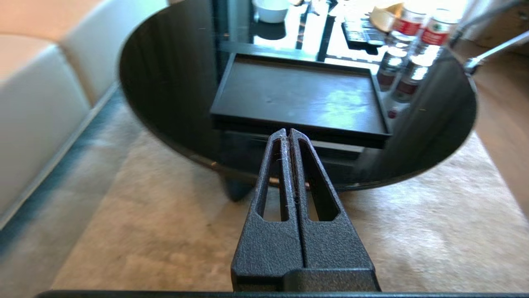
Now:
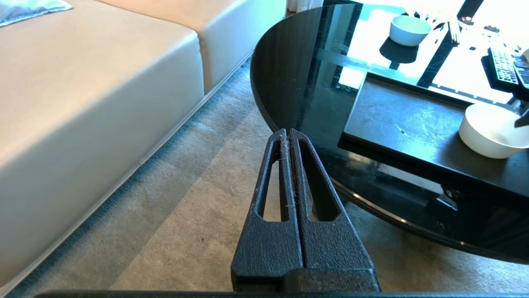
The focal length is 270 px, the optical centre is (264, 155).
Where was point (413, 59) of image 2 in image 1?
[284, 34]
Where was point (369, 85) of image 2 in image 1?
[238, 65]
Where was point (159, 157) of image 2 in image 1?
[52, 187]
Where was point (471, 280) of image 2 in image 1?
[373, 216]
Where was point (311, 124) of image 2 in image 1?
[183, 113]
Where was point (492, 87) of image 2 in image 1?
[349, 47]
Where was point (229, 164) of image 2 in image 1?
[136, 174]
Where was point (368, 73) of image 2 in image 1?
[237, 54]
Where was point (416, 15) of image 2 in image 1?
out of view
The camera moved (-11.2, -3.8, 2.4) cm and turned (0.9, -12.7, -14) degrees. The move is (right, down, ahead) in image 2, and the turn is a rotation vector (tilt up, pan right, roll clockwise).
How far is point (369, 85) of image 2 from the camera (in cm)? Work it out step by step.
In image 1: (238, 65)
Lens distortion: small
With the camera's turn undone = (238, 65) rotated by (-0.9, 12.7, 14) degrees = (320, 72)
Disparity in x = 320 − 369 = -49 px
Pixels from centre = 320 − 264 = 56 px
Depth = (focal length × move right − pixels from centre × move ahead) ÷ disparity = (270 × (-11.2) − 56 × 2.4) ÷ (-49) = (-3024 − 134.4) ÷ (-49) = -3158.4 ÷ (-49) = 64.5 cm
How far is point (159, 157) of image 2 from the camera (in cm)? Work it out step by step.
In image 1: (52, 187)
Lens distortion: small
With the camera's turn undone = (52, 187) rotated by (-0.9, 12.7, 14) degrees = (133, 148)
Disparity in x = 133 − 159 = -26 px
Pixels from centre = 133 − 264 = -131 px
Depth = (focal length × move right − pixels from centre × move ahead) ÷ disparity = (270 × (-11.2) − (-131) × 2.4) ÷ (-26) = (-3024 − (-314.4)) ÷ (-26) = -2709.6 ÷ (-26) = 104.2 cm
